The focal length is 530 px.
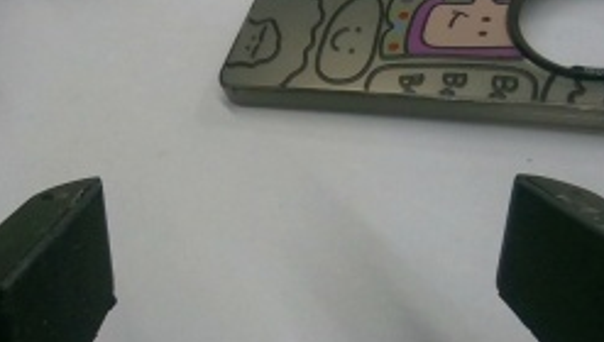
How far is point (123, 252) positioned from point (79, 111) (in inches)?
3.35

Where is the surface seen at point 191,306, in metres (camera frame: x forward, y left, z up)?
(0.168, 0.036, -0.044)

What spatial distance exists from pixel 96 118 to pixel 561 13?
18.8 centimetres

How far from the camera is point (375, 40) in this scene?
7.85 inches

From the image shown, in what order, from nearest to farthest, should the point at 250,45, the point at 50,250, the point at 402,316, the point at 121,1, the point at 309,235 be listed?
the point at 50,250 → the point at 402,316 → the point at 309,235 → the point at 250,45 → the point at 121,1

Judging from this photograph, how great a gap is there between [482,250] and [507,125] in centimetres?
4.6

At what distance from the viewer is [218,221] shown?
18.5cm

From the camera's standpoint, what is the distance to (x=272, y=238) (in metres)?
0.175

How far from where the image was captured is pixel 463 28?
0.192 meters

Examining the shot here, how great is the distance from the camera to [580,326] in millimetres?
83

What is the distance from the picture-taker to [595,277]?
0.080m

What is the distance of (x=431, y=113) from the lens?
0.188 m

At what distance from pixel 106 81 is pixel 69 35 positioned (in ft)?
0.170

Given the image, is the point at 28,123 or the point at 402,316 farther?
the point at 28,123

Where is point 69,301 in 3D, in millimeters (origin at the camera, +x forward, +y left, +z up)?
(81, 37, -21)

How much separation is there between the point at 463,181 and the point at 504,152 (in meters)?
0.016

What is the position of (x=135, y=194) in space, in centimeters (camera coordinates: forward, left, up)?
(20.1, 6.5, -0.9)

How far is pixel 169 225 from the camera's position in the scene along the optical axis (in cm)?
18.9

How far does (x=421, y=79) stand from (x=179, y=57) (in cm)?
11.4

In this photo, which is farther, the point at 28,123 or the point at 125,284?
the point at 28,123

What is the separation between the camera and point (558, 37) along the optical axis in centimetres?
19.4

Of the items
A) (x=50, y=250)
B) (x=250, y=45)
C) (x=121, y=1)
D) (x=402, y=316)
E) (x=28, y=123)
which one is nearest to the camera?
(x=50, y=250)
